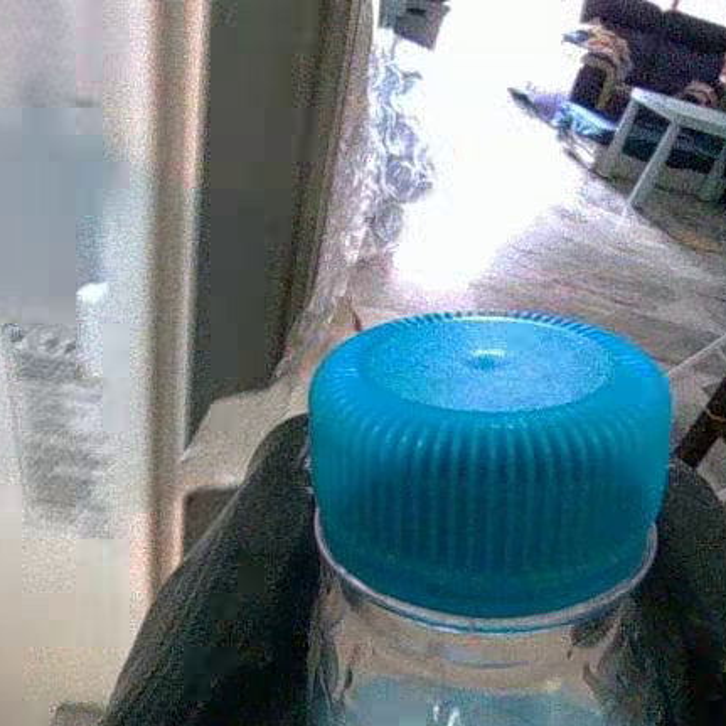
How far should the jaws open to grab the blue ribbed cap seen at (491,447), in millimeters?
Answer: ~32 mm
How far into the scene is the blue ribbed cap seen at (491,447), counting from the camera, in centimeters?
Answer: ~5.5 cm
